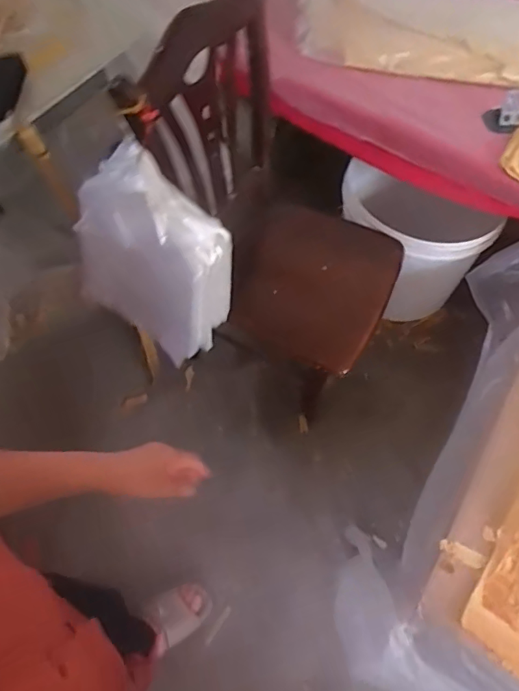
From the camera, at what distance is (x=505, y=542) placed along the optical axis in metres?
0.888

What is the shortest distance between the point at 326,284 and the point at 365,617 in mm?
741

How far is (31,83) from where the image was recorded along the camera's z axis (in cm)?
115.5

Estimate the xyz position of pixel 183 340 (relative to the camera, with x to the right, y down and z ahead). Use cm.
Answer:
(-16.7, -1.1, 111.8)

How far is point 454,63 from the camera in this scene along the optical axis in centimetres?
130.3

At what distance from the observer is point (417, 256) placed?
137.3 centimetres

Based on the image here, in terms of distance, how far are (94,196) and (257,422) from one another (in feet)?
2.730

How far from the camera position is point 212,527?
4.918 feet

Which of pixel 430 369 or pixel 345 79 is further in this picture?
pixel 430 369

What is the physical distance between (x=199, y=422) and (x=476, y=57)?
1.252 metres

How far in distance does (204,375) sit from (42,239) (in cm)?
72.7

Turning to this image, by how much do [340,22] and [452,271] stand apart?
731 mm

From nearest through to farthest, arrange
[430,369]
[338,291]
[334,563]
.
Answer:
[338,291] < [334,563] < [430,369]

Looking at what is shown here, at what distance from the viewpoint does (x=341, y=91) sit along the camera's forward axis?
135.0 centimetres

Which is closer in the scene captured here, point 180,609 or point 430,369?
point 180,609

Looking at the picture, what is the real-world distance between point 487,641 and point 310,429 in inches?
31.90

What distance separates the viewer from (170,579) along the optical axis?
1.435 metres

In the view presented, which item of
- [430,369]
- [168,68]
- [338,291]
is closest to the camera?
[168,68]

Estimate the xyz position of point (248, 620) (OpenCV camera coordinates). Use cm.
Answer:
(-3.0, 74.0, 136.2)

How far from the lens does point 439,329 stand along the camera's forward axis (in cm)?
160.4

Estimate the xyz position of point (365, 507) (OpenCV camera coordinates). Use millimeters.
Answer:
(307, 469, 1457)

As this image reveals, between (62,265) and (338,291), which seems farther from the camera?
(62,265)

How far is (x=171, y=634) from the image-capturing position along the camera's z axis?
133.9 centimetres
